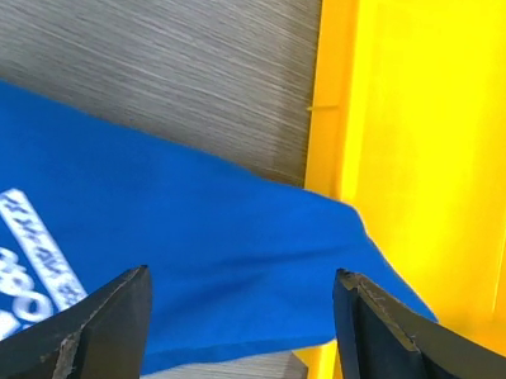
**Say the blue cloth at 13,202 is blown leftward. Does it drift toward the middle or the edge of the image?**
The edge

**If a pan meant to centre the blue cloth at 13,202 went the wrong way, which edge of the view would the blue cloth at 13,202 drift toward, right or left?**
Left

